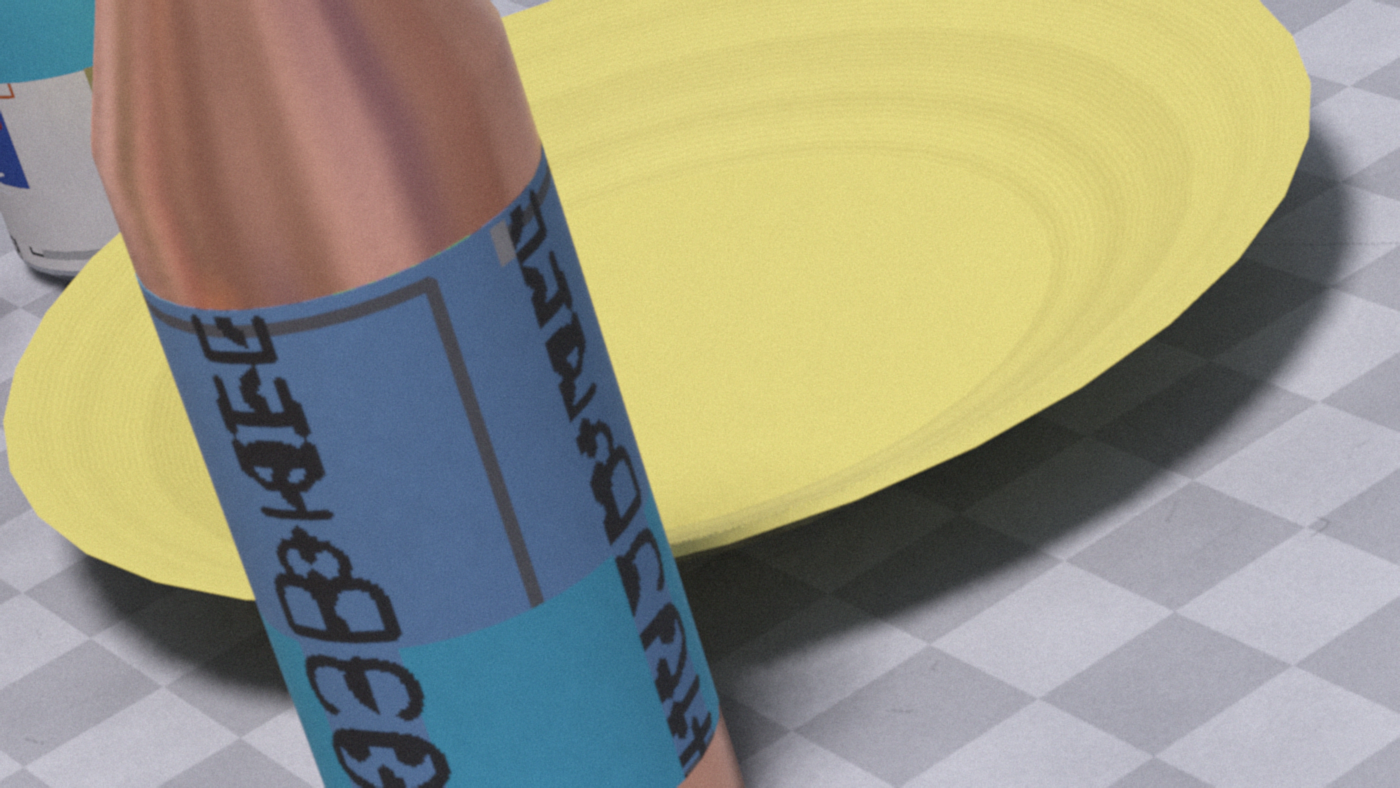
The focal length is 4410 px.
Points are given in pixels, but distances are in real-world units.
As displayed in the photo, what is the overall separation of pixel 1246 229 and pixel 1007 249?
0.06m

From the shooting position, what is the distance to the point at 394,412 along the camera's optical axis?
1.639 ft

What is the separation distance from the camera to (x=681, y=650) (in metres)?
0.54

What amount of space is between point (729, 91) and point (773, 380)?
9.2cm

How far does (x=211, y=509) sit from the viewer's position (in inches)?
25.12

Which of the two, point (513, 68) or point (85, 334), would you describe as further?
point (85, 334)

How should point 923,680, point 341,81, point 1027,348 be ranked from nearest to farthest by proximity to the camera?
1. point 341,81
2. point 923,680
3. point 1027,348

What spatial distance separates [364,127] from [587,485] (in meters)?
0.06

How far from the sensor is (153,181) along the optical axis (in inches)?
19.36

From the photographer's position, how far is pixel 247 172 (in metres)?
0.49

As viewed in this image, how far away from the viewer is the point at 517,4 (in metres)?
0.81

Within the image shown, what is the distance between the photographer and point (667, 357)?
660mm

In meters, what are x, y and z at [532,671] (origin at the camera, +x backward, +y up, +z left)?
(-0.517, -0.033, 0.020)

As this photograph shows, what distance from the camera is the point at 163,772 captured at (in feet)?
1.97

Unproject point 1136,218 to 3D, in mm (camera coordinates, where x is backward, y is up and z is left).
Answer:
(-645, 26, -64)

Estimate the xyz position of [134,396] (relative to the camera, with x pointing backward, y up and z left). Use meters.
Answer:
(-0.670, 0.000, 0.086)

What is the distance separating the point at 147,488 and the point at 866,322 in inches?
4.26

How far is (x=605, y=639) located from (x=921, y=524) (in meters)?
0.09

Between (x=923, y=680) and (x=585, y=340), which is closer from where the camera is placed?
(x=585, y=340)

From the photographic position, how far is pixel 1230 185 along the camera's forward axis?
0.63m

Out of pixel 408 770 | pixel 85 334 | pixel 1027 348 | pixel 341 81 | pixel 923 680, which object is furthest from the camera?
pixel 85 334

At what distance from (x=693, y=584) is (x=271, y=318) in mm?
127
